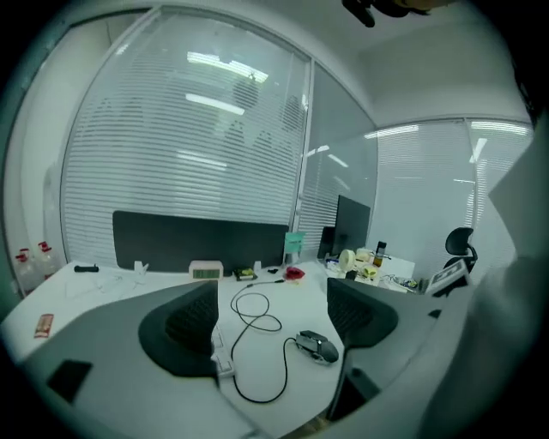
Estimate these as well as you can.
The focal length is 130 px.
Question: How far does pixel column 389, row 227 lie from the point of view of this shot? Answer in inches. Leave out the unit.
Answer: 50.5

Question: Tell me the distance between pixel column 256, row 116 and pixel column 262, row 309. Answer in inches. Leave out the unit.
Answer: 35.6

Question: Pixel column 256, row 116 — depth? Answer in inches. Leave out the unit.
Answer: 23.4

Question: Depth estimate for pixel column 346, row 164, please. Answer in inches. Leave out the unit.
Answer: 40.3

Question: Tell me how far it is between pixel column 366, row 240 and pixel column 179, row 178. Answer in inches. Leave out the unit.
Answer: 77.8

